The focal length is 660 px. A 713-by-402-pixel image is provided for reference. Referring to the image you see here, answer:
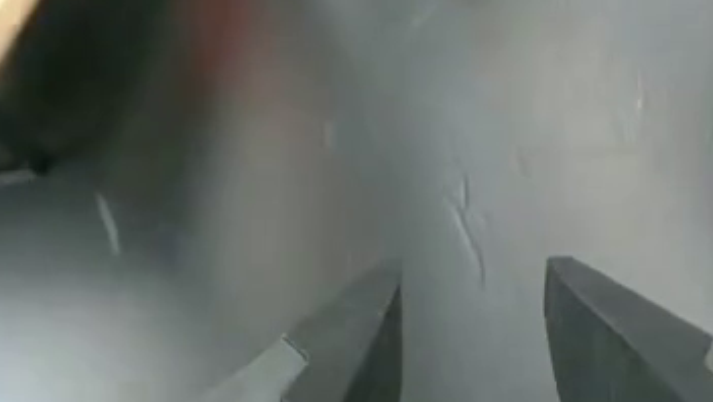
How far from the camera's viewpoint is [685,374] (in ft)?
0.211

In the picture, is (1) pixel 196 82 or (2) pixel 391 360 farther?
(1) pixel 196 82

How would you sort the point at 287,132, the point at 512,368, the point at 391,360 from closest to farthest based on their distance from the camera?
1. the point at 391,360
2. the point at 512,368
3. the point at 287,132

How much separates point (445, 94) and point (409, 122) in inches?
0.49

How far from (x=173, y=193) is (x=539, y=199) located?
0.343ft

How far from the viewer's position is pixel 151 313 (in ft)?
0.559

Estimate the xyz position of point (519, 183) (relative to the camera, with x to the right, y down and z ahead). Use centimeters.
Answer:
(3.7, -0.4, 14.7)

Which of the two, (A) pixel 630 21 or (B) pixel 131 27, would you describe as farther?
(B) pixel 131 27

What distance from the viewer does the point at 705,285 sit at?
118 millimetres

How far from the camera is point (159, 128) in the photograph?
8.35 inches

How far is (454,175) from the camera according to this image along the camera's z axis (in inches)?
6.16

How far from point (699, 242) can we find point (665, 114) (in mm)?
33

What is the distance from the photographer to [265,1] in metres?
0.229

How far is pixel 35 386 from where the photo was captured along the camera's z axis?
0.561 ft

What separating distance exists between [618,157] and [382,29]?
86mm

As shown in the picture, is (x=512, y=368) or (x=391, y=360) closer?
(x=391, y=360)

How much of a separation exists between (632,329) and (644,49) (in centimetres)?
10.2

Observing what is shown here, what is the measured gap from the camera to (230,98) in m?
0.207

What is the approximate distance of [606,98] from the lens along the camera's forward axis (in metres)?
0.150

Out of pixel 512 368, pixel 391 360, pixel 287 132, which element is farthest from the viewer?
pixel 287 132

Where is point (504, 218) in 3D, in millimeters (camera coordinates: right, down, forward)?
(33, 4, 144)

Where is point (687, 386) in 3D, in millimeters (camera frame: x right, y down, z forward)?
(32, 18, 62)

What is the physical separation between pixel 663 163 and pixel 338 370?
0.099 meters
